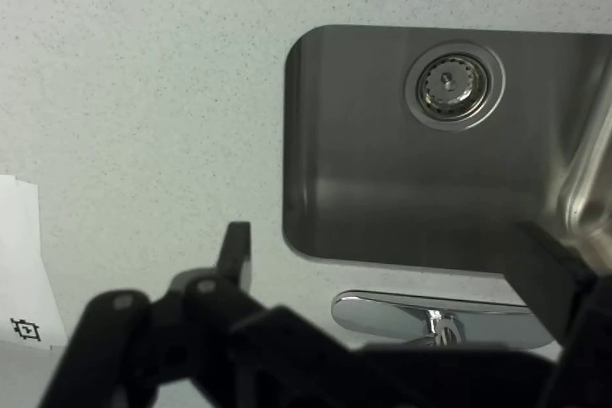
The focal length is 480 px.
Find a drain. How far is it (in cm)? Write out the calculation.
Location: (454, 86)
Edge pixels: (405, 86), (503, 86)
Span in the image = 503 − 405 = 98 px
Actual span ≈ 11.7 cm
Distance from the camera = focal length × actual span / span in the image = 480 × 11.7 / 98 = 57.3 cm
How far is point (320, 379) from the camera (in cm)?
8.0
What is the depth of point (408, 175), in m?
0.646
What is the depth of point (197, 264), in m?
0.566
